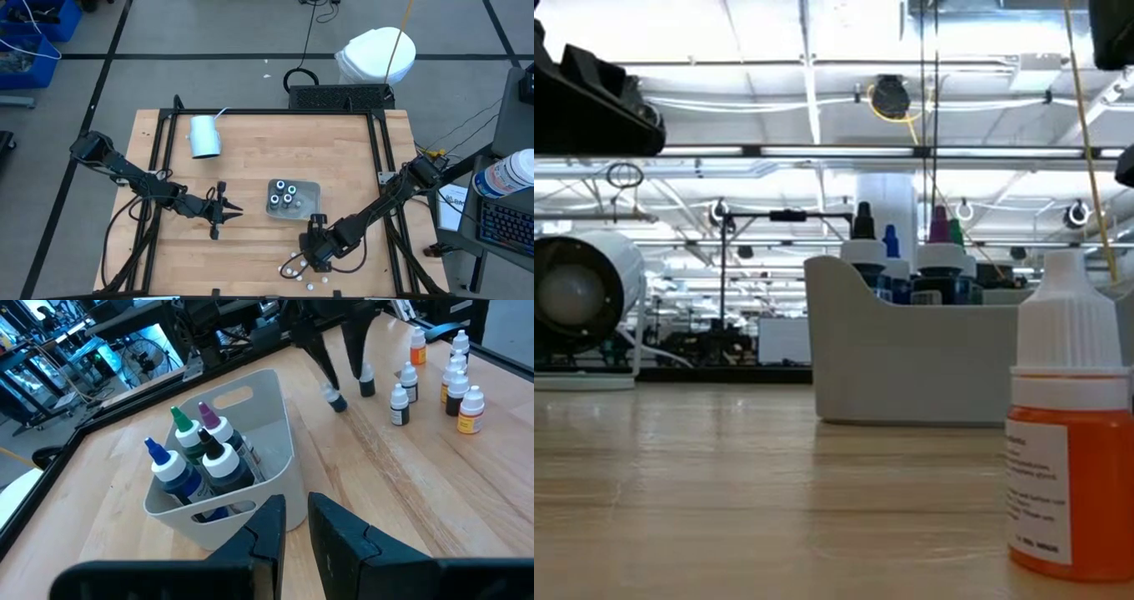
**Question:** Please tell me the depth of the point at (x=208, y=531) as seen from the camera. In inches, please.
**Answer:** 9.6

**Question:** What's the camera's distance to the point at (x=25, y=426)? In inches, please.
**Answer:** 141.7

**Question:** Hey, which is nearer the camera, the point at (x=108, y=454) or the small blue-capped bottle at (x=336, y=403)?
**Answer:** small blue-capped bottle at (x=336, y=403)

